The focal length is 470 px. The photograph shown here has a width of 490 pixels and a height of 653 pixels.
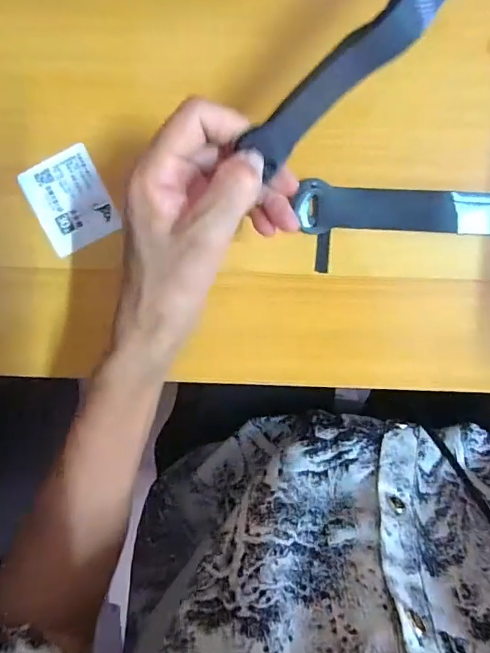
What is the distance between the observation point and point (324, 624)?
21.9 cm

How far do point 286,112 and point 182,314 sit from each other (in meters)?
0.11

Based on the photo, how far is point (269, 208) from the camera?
254 mm

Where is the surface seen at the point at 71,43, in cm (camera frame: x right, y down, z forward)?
(-10.9, -18.0, 29.4)

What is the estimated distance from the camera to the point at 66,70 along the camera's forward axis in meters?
0.30

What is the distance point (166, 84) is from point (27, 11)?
0.09 m

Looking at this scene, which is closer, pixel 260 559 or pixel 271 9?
pixel 260 559

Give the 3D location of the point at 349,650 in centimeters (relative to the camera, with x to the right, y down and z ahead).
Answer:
(4.4, 13.2, 20.2)

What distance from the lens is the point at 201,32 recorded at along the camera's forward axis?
0.29 meters

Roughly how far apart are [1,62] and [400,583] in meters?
0.38

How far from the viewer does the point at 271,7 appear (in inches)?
11.00

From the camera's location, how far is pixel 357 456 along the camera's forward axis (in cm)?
32.2

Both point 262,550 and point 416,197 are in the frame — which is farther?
point 416,197

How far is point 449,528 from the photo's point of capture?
0.948ft

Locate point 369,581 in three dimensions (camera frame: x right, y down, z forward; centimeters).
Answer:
(6.2, 12.5, 23.9)

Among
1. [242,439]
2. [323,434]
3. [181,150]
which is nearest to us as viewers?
[181,150]

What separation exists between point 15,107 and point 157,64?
9.5 cm

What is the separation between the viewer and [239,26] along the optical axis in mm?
285

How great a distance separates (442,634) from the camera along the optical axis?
0.23 metres

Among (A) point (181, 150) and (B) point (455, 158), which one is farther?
(B) point (455, 158)

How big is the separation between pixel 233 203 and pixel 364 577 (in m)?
0.20

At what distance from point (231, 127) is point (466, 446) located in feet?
0.93

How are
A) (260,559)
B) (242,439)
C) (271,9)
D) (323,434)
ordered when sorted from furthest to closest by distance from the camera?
1. (242,439)
2. (323,434)
3. (271,9)
4. (260,559)
